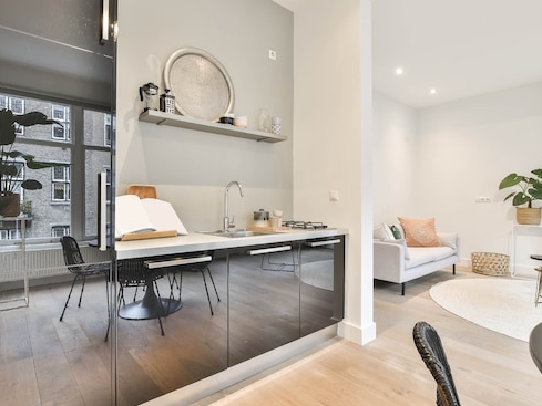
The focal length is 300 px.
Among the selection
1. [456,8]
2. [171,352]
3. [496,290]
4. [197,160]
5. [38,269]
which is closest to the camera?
[38,269]

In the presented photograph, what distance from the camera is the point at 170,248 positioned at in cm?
159

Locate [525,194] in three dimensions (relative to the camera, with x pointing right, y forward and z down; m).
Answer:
(4.10, 5.15, -0.14)

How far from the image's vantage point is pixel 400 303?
367 centimetres

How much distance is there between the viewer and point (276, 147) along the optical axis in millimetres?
3075

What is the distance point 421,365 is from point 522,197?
167 inches

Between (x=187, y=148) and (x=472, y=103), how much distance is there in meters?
5.69

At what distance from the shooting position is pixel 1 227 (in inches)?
46.1

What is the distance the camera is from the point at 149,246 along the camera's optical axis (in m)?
1.56

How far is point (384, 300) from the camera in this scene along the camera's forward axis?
3790mm

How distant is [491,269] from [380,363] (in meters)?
4.08

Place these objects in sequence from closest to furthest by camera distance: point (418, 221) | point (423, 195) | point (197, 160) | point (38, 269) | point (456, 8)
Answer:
point (38, 269)
point (197, 160)
point (456, 8)
point (418, 221)
point (423, 195)

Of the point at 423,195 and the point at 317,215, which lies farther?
the point at 423,195

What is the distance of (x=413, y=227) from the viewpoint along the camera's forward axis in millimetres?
5105

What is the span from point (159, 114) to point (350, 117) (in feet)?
5.14

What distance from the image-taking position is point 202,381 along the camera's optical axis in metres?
1.78

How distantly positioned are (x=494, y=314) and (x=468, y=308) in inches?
9.7

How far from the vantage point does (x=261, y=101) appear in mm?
2965

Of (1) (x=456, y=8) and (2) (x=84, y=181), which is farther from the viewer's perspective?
(1) (x=456, y=8)

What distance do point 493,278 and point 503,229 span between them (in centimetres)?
102

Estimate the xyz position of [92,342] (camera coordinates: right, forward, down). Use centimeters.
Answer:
(-83, 136, 64)

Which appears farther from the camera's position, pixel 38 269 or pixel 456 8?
pixel 456 8

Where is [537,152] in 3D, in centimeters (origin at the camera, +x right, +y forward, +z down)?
(429, 517, -82)
